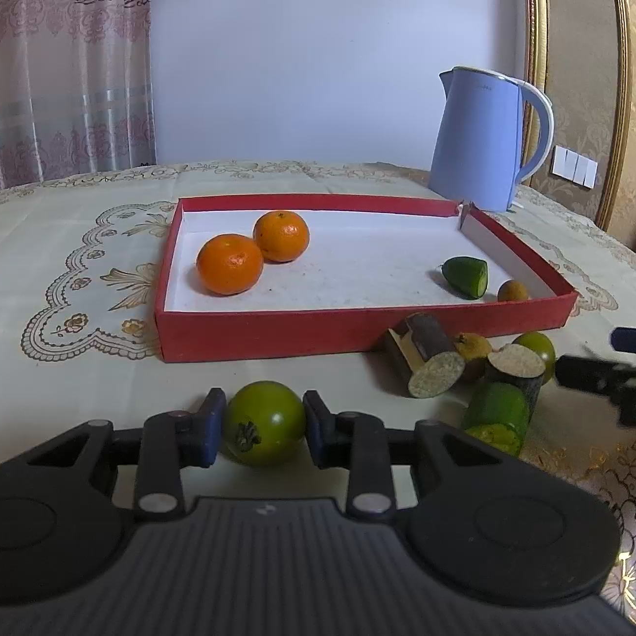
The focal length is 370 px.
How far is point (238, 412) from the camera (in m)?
0.130
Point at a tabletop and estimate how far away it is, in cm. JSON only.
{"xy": [32, 392], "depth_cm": 16.7}
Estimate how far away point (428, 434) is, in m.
0.087
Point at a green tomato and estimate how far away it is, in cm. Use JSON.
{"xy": [264, 423], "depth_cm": 12.6}
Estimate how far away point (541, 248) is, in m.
0.377
